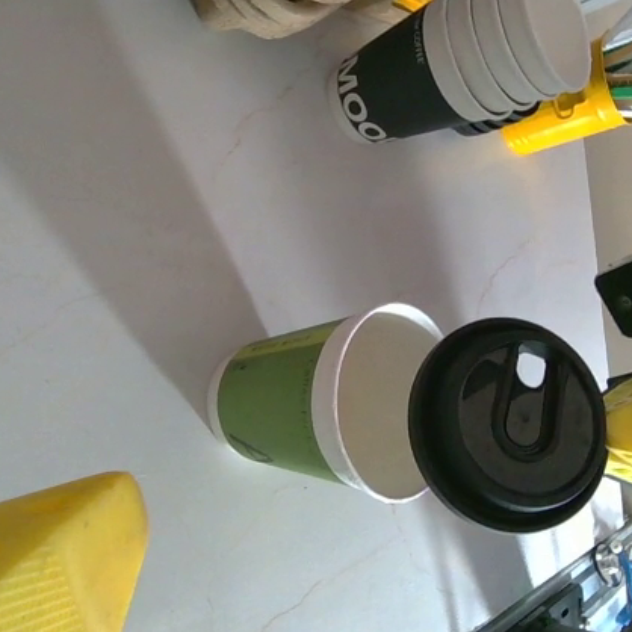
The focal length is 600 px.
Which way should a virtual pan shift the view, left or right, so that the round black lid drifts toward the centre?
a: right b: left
a

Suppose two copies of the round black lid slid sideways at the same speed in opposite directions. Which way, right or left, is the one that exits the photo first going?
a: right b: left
a

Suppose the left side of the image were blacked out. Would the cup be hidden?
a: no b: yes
a

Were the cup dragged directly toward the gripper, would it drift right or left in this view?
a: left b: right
a

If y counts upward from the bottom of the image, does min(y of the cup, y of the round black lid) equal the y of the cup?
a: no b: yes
a

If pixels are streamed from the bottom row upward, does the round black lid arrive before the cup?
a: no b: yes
b

